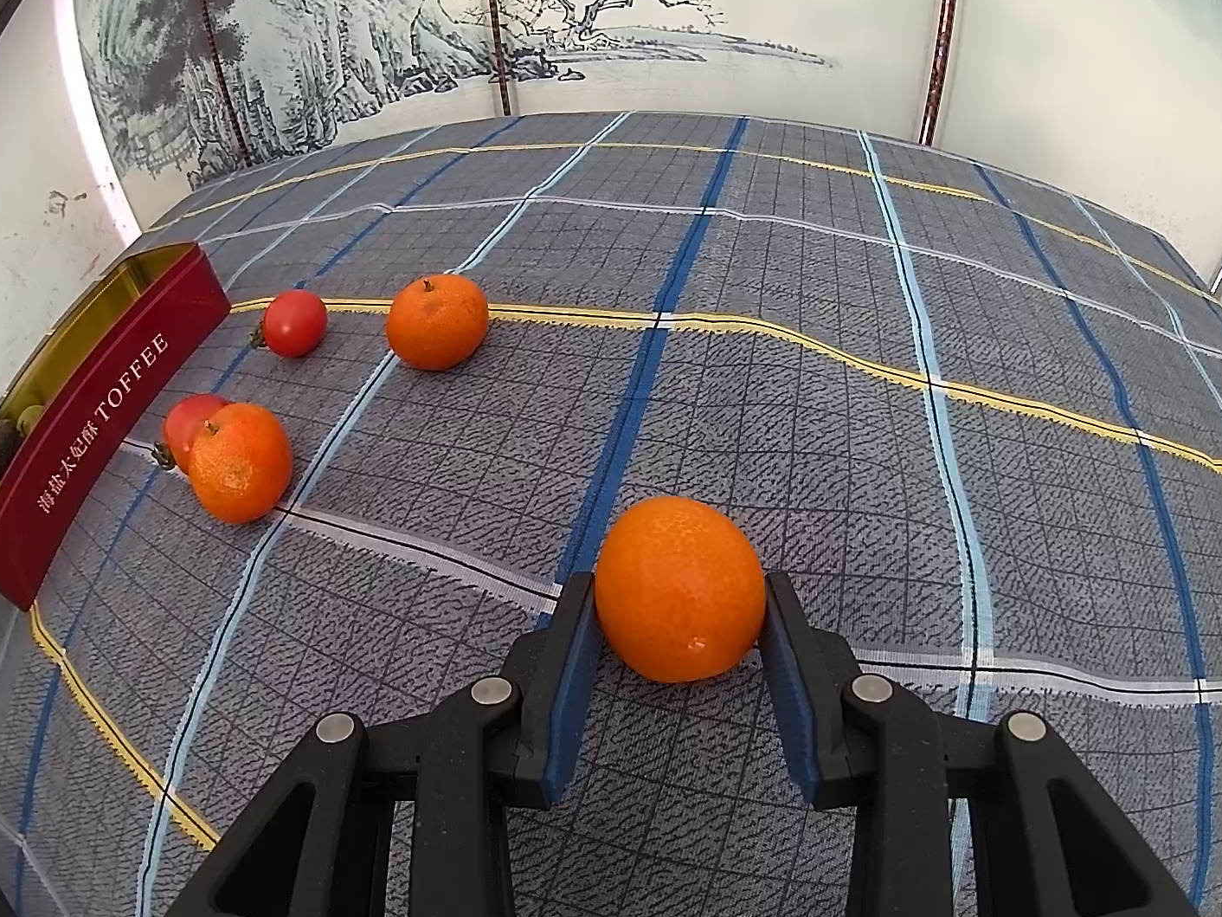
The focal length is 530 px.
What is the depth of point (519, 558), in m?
0.135
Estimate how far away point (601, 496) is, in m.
0.148
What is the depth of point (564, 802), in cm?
9.6
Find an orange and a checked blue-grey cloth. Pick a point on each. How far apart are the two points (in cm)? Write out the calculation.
Orange: pixel (680, 589), depth ≈ 9.7 cm
Checked blue-grey cloth: pixel (853, 384), depth ≈ 17.6 cm
Gap in the image plane ≈ 7.8 cm
Depth gap = 17.6 - 9.7 = 7.9 cm
Total distance = √(gap in the image plane² + depth gap²) = √(7.8² + 7.9²) = 11.1 cm
